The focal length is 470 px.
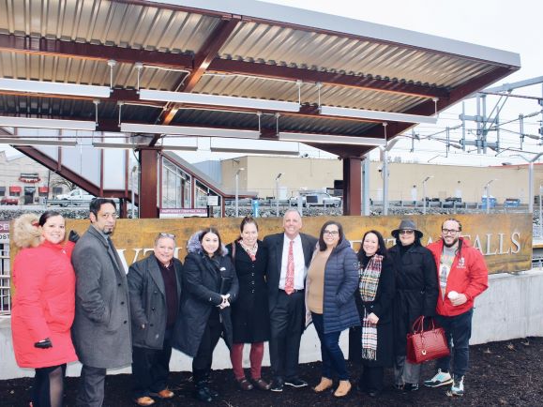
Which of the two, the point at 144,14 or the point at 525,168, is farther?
the point at 525,168

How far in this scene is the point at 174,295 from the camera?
4178 millimetres

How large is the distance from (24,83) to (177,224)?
273 centimetres

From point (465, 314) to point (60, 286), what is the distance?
11.8 feet

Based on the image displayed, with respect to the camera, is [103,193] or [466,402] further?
[103,193]

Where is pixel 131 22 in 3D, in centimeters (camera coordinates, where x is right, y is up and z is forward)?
(-174, 226, 594)

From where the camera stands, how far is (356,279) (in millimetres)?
4276

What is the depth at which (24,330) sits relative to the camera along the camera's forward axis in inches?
125

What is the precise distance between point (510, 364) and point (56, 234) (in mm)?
5183

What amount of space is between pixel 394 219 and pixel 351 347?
2279 mm

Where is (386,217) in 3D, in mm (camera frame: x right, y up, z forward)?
(1545, -182, 6341)

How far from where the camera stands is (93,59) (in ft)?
21.8

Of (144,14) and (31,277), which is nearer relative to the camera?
(31,277)

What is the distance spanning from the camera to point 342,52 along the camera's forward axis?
7.19 metres

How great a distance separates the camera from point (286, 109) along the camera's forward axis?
7.35 meters

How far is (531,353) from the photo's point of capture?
19.9ft

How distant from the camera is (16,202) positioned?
26.6m

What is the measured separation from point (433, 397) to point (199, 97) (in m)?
4.82

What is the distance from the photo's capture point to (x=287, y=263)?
452cm

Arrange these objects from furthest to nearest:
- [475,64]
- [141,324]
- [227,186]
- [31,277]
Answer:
[227,186]
[475,64]
[141,324]
[31,277]

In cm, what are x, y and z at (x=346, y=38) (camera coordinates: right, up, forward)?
(106, 232, 669)

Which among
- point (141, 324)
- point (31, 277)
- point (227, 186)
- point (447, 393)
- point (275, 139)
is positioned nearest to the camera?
point (31, 277)

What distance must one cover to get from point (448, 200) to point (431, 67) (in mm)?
29974
